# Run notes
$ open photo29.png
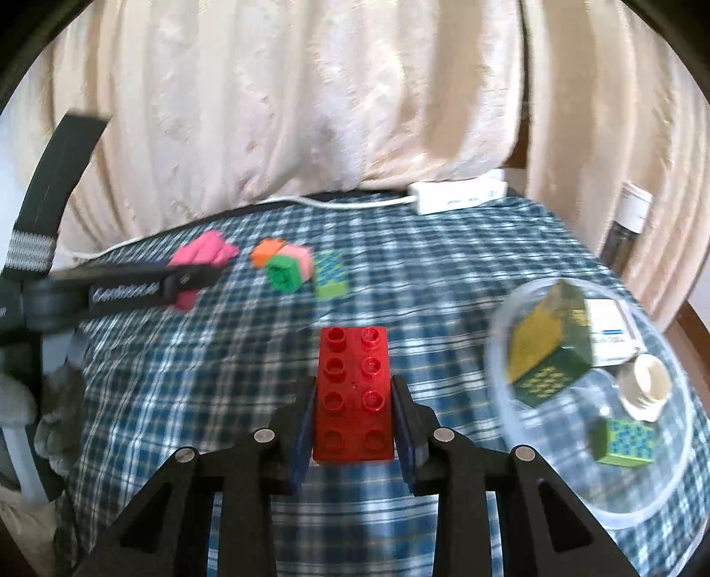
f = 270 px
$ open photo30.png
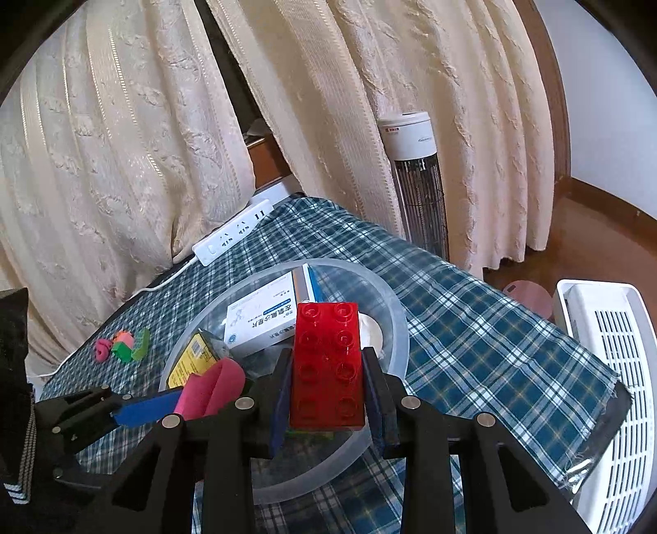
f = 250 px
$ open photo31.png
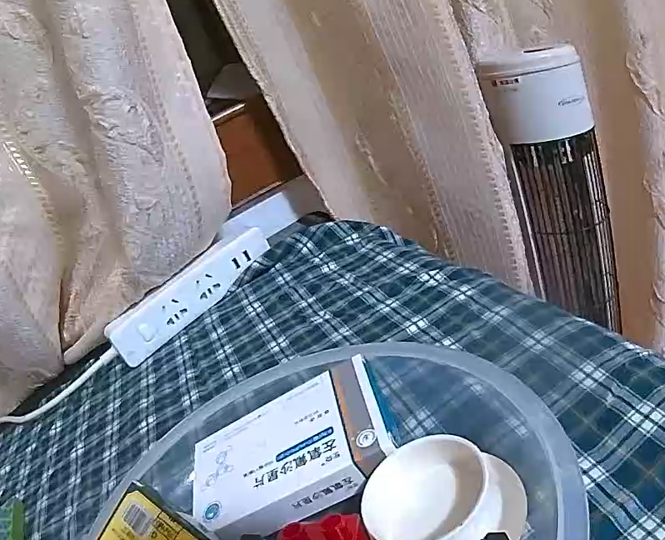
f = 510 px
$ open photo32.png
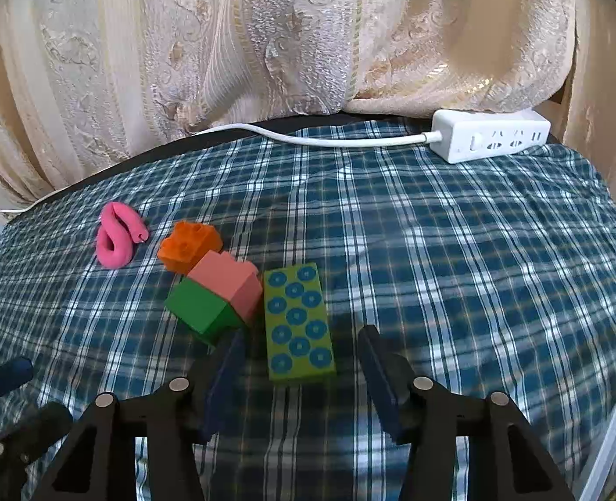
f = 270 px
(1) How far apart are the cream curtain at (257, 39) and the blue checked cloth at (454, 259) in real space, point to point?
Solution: 0.239 meters
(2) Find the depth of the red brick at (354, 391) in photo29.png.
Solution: 0.110 meters
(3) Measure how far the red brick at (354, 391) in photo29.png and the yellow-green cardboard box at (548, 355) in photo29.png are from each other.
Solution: 0.109 meters
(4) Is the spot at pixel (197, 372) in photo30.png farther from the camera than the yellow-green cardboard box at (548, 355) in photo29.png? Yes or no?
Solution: yes
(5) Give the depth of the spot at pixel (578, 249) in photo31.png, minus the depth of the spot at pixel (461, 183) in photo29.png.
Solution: 0.218 meters
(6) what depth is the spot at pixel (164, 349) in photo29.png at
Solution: 0.223 meters
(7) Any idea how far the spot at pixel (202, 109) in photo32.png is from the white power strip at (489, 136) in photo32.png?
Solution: 0.315 meters
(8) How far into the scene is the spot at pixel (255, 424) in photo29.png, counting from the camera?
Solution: 0.168 meters
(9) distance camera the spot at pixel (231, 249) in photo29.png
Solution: 0.331 meters
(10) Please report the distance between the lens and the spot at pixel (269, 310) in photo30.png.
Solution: 0.219 meters
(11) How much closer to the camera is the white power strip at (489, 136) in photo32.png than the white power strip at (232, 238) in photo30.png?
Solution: 0.266 meters
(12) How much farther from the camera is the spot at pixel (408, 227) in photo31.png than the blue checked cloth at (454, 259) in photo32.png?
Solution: 0.456 meters
